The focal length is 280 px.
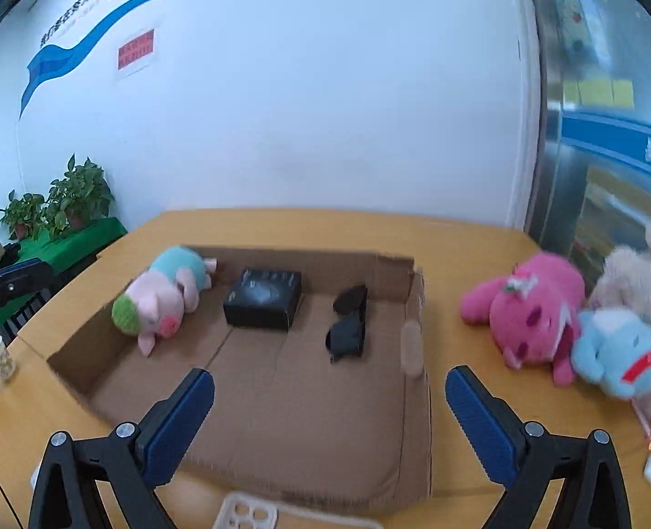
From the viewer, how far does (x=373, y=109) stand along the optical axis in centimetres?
72.4

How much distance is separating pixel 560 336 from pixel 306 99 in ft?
2.755

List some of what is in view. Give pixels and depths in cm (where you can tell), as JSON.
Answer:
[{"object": "glass partition", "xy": [612, 162]}, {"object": "black carton", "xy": [264, 297], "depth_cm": 39.8}, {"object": "red notice", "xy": [136, 52]}, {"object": "pink plush", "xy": [527, 310], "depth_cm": 28.7}, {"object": "green-covered stand", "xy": [77, 239]}, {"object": "cardboard box", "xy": [413, 431], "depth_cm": 22.0}]

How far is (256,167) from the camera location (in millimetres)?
874

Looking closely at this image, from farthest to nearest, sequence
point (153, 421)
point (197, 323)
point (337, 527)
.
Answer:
point (197, 323)
point (337, 527)
point (153, 421)

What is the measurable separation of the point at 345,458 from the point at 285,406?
92mm

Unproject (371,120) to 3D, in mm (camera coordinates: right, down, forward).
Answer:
(132, -426, 742)

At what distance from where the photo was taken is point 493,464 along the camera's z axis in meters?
0.056

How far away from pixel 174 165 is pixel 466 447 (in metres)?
1.155

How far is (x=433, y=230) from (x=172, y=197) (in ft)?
3.151

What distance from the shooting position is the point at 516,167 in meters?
0.701

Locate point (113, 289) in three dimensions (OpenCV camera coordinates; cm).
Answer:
(-49.2, 4.7, 51.2)

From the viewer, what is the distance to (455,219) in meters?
0.830

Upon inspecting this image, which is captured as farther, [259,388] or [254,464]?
[259,388]

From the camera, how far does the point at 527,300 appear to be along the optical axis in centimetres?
29.1

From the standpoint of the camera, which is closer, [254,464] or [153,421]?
[153,421]

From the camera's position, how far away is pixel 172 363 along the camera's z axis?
1.092ft

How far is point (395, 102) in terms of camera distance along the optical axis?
0.699 m
